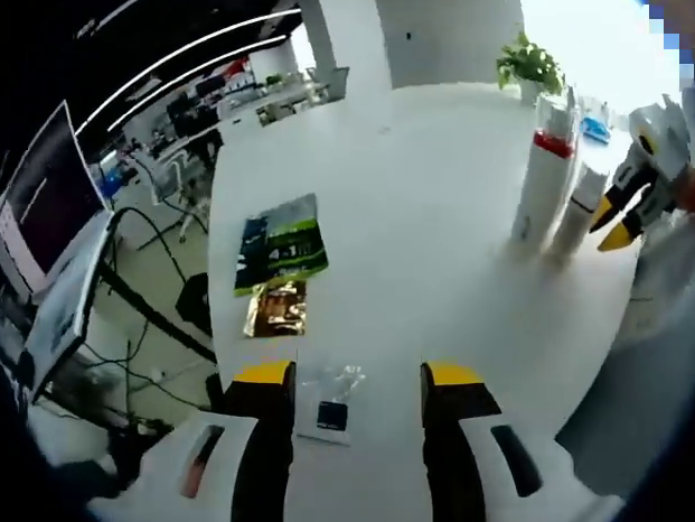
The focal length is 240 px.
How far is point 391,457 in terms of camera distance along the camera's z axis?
12.2 cm

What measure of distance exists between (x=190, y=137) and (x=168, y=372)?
2113mm

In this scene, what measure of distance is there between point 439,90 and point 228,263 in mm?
1185

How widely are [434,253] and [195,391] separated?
1.270 meters

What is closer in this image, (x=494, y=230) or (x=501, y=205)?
(x=494, y=230)

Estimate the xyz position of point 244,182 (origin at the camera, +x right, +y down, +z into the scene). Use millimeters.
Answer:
(-225, -170, 462)

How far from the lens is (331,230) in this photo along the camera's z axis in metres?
0.288

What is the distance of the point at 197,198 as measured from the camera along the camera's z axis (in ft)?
6.538

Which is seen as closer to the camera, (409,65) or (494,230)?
(494,230)

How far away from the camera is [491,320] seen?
173 millimetres

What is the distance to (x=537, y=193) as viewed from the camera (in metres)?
0.160

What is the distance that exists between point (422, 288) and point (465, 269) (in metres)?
0.049

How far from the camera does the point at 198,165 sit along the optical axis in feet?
5.985

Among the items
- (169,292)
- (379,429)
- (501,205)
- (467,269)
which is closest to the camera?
(379,429)

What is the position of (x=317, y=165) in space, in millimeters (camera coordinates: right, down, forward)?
(-59, -184, 430)

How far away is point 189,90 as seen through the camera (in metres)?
2.797

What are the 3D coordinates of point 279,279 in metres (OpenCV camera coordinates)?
(-0.074, 0.020, 0.250)

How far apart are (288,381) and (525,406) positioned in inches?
6.91

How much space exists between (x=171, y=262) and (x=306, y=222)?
6.520 feet

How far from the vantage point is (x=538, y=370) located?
0.131m

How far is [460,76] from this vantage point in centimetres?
193.6

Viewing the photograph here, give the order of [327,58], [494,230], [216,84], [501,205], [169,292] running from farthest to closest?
[216,84] > [327,58] > [169,292] > [501,205] > [494,230]
